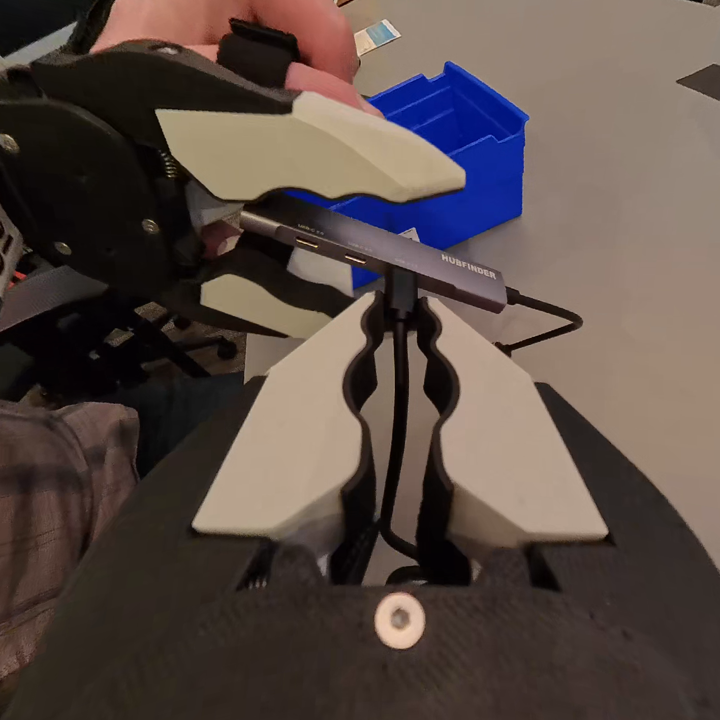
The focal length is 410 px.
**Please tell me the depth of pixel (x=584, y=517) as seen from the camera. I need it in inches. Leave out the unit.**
2.5

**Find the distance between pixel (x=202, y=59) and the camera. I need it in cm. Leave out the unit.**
11.3

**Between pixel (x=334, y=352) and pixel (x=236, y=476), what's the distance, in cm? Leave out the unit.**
3.9

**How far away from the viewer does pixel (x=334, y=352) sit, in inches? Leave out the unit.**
4.1

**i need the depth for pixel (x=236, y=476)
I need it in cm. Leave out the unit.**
7.5

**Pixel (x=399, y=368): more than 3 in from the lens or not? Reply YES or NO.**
YES

